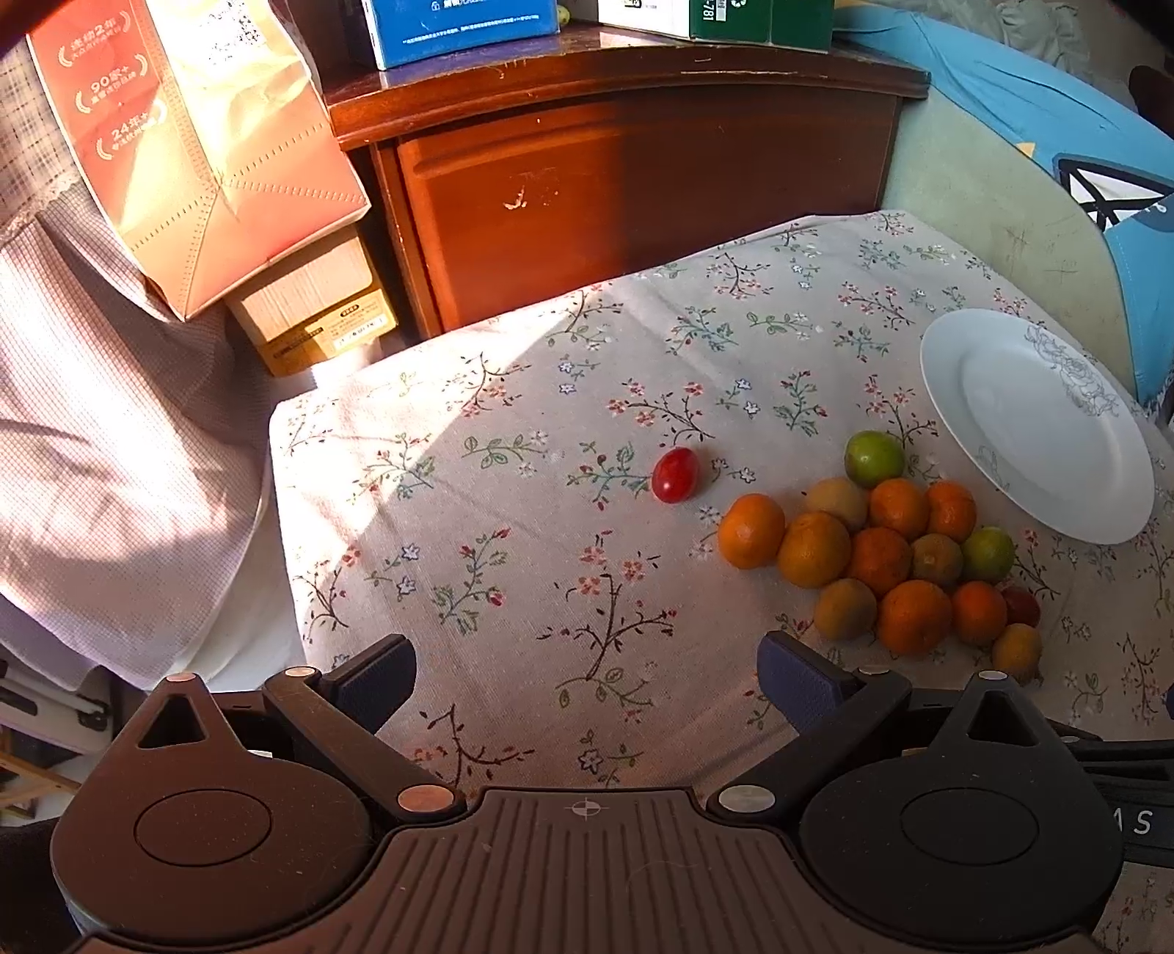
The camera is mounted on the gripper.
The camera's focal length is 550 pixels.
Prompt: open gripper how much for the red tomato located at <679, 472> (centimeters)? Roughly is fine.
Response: 2cm.

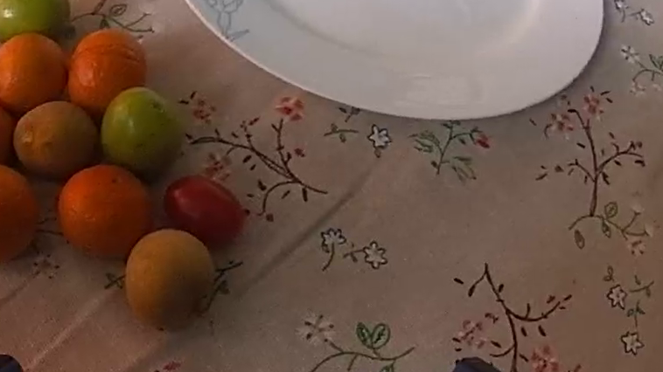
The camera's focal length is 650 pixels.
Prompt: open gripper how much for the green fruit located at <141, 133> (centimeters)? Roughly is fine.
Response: 3cm.

